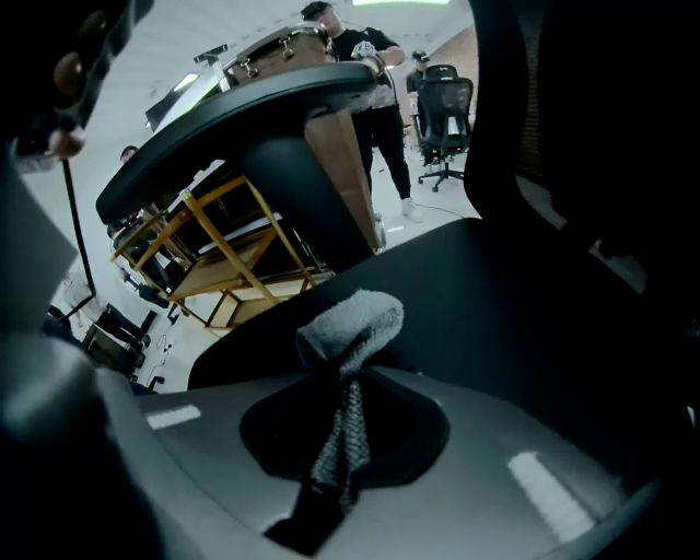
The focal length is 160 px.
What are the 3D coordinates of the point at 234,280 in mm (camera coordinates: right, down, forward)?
(-325, -1, 407)

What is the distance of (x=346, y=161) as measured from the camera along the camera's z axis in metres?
0.522

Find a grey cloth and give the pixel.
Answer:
[352,319]

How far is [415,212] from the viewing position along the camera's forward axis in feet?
4.556

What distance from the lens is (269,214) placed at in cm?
54.2

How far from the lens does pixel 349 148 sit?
49.0 centimetres

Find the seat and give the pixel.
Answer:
(498, 317)

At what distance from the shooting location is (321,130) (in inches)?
17.04

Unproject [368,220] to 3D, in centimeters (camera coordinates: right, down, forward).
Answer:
(7.2, -26.0, 68.8)

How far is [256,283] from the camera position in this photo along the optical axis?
17.38 inches

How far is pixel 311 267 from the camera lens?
84.0 centimetres

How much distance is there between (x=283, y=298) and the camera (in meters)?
0.937
